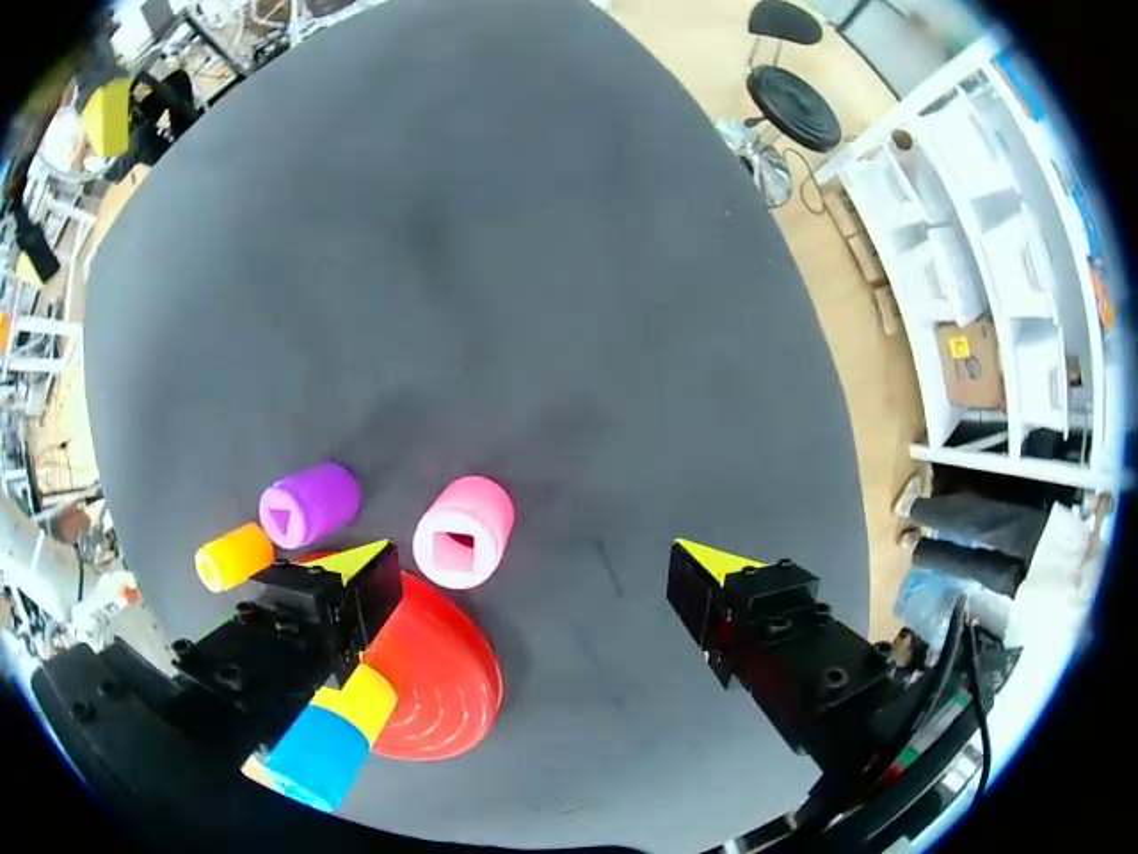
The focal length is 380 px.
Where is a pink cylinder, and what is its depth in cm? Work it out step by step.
Position in the image: (459, 541)
Opposite edges: (430, 506), (500, 559)
Size in the image = √((500 − 430)² + (559 − 506)²) = 88 px
Actual size ≈ 3.4 cm
Distance = focal length × actual size / size in the image = 380 × 3.4 / 88 = 14.7 cm
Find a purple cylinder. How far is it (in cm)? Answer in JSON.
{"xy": [313, 502], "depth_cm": 14.6}
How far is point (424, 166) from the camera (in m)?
0.18
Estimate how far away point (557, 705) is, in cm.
19.0
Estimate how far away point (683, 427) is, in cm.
18.5
